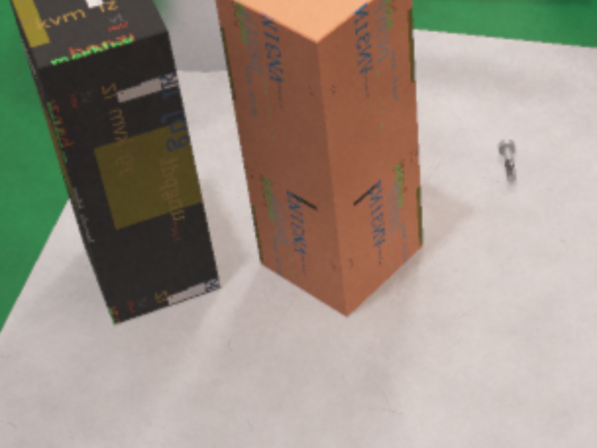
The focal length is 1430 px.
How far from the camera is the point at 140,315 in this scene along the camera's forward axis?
0.845 meters

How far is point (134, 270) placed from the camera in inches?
32.19

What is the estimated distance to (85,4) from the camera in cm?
73.2

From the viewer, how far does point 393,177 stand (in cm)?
79.6

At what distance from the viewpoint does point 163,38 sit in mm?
715

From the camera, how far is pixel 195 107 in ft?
3.178
